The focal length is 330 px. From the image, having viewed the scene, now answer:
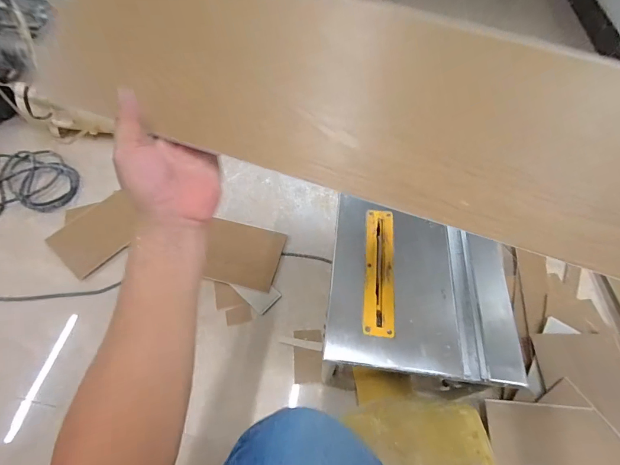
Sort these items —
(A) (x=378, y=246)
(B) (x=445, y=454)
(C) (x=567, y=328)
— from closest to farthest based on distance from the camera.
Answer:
1. (B) (x=445, y=454)
2. (A) (x=378, y=246)
3. (C) (x=567, y=328)

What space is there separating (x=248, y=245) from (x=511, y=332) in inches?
24.76

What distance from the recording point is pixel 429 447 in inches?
18.96

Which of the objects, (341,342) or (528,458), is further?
(528,458)

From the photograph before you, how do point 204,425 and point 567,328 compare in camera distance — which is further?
point 567,328

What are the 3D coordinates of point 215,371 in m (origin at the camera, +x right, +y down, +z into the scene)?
(-0.213, 0.311, 0.750)

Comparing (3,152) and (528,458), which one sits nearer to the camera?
(528,458)

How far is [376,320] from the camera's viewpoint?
53.9cm

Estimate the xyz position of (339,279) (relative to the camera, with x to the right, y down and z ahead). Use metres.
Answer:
(0.051, 0.081, 0.578)

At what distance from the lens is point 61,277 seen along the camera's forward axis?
93.1 cm

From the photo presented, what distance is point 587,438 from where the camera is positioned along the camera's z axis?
65.2cm

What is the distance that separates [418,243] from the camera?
0.67 m

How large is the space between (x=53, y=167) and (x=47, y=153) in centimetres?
7.7

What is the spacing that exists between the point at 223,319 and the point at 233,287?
0.09m

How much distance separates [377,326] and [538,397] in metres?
0.46

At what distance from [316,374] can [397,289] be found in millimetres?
334

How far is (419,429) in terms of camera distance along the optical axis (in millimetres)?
499

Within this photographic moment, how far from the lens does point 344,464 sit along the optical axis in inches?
10.87

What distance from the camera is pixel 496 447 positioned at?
25.97 inches

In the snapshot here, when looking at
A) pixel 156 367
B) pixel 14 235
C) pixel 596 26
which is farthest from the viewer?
pixel 596 26

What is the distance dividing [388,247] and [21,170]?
122.1 cm

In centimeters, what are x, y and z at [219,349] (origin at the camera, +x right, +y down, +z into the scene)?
(-21.0, 27.0, 77.3)

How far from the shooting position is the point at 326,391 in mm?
717
